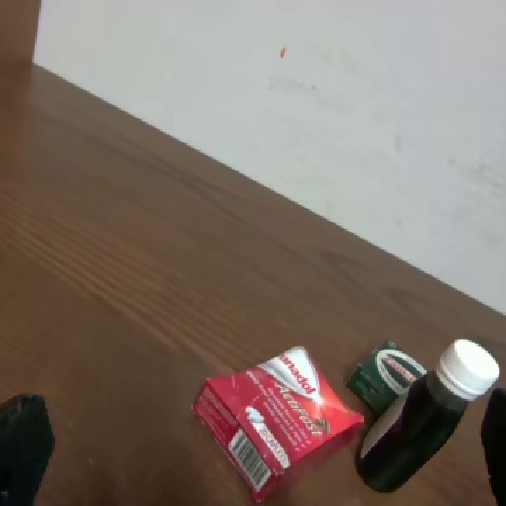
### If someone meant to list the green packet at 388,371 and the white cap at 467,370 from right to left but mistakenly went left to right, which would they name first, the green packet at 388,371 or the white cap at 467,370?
the green packet

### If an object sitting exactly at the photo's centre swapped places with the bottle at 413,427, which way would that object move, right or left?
right

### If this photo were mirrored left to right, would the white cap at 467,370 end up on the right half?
no

